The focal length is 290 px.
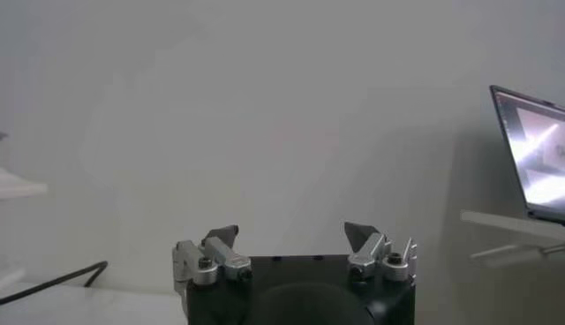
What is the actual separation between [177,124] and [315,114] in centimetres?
24.5

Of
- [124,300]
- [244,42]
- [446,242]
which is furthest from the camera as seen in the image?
[446,242]

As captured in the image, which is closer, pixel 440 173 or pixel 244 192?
pixel 244 192

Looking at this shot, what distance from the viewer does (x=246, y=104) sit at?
0.514 meters

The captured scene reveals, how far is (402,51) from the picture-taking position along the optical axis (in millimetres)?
574

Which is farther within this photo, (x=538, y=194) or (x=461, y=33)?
(x=461, y=33)

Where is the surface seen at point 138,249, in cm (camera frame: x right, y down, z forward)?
(-24.3, 13.5, 47.9)

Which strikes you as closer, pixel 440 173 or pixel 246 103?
pixel 246 103

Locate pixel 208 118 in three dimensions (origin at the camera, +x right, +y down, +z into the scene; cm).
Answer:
(-13.1, -8.4, 50.2)

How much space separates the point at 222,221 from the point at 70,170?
0.843 feet

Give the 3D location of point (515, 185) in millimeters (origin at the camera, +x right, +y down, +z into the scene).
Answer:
(496, 39, 619)

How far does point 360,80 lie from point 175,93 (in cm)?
33.9

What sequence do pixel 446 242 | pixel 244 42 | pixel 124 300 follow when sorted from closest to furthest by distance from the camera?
pixel 124 300 < pixel 244 42 < pixel 446 242

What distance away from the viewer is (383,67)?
565 millimetres

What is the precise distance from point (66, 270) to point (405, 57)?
0.712 m

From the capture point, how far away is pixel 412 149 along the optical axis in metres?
0.572

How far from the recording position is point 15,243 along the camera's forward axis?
1.470 ft

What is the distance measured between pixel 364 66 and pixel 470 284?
49.1cm

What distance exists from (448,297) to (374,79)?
460 millimetres

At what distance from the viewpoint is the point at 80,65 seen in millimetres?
469

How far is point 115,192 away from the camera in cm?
47.4

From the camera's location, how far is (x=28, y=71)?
456 millimetres

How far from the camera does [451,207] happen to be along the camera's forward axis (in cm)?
58.6
